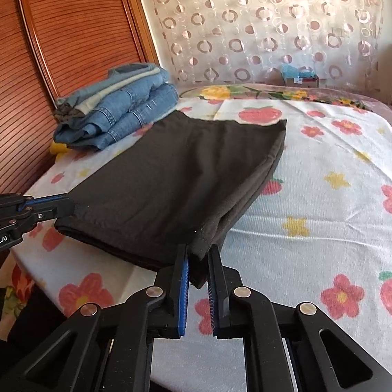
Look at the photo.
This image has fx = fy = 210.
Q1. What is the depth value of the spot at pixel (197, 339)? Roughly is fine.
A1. Estimated at 13 centimeters.

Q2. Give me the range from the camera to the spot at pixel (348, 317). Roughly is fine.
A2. 11 centimeters.

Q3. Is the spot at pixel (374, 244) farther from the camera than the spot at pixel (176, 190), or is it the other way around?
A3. The spot at pixel (176, 190) is further away.

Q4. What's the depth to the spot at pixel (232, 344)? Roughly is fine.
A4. I'd say 12 centimeters.

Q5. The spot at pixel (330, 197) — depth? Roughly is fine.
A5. About 20 centimeters.

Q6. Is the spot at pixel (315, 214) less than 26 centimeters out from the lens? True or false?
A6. True.

